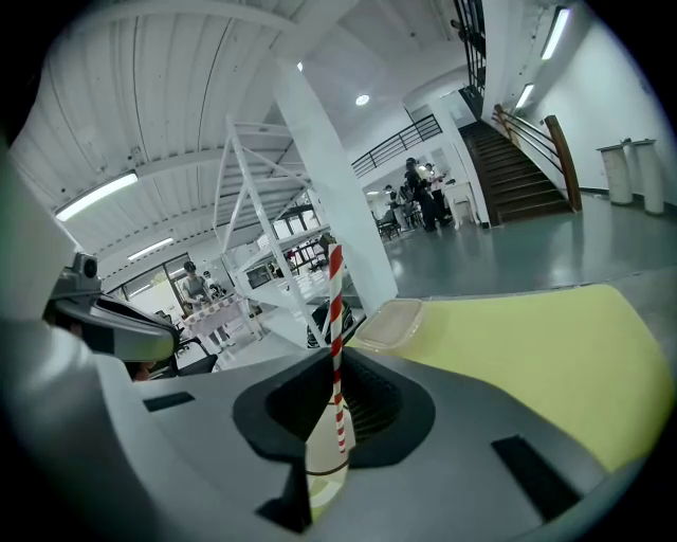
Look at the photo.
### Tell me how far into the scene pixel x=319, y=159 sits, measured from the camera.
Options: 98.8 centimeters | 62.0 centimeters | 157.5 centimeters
98.8 centimeters

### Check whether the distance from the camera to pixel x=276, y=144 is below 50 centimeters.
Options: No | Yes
No

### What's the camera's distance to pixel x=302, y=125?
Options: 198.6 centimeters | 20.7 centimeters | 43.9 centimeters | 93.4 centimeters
93.4 centimeters

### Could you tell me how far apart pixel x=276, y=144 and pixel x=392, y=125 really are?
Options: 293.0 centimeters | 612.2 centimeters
612.2 centimeters

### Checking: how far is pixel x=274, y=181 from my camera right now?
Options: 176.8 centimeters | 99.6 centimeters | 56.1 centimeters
99.6 centimeters

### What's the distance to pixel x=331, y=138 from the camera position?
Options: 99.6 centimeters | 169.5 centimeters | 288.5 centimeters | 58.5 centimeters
99.6 centimeters

